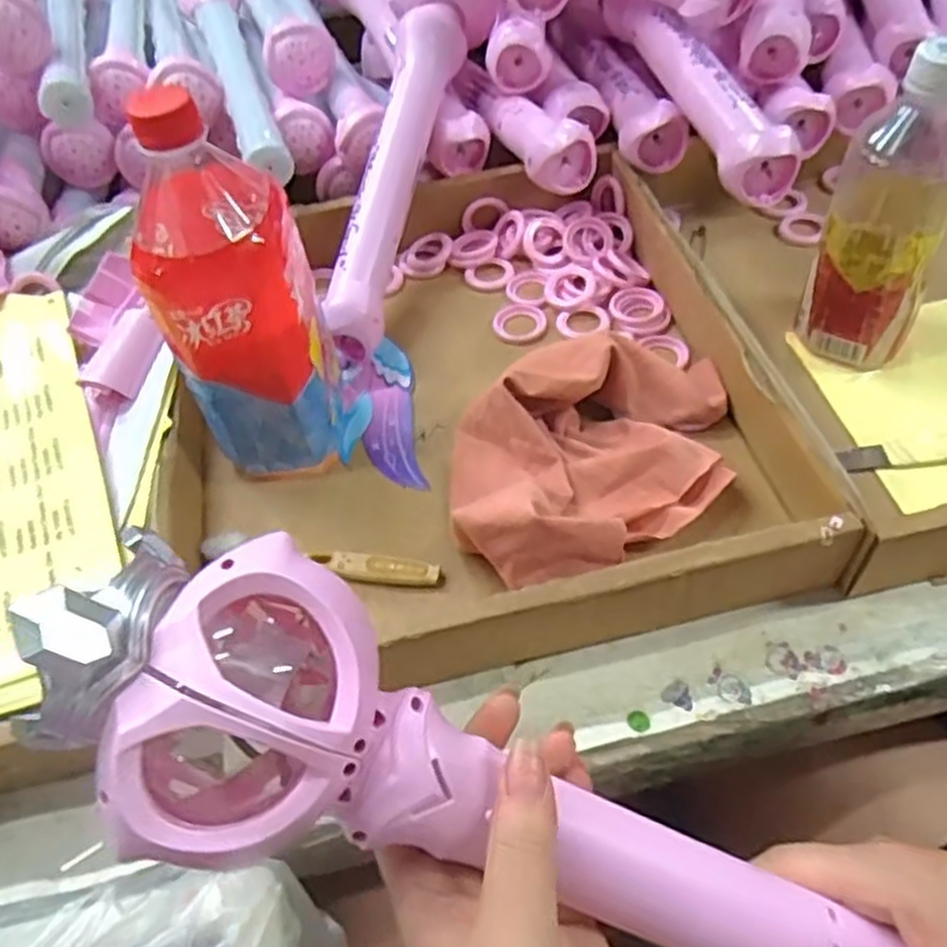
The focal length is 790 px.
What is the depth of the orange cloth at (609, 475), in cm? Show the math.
Edge pixels: (450, 473), (735, 473)
Actual span: about 16.0 cm
Apparent span = 735 - 450 = 285 px
Depth = focal length * actual span / apparent span = 790 * 16.0 / 285 = 44.4 cm
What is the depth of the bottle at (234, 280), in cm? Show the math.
Edge pixels: (160, 85), (288, 472)
Actual span: about 22.3 cm
Apparent span = sqrt((288 - 160)^2 + (472 - 85)^2) = 408 px
Depth = focal length * actual span / apparent span = 790 * 22.3 / 408 = 43.2 cm
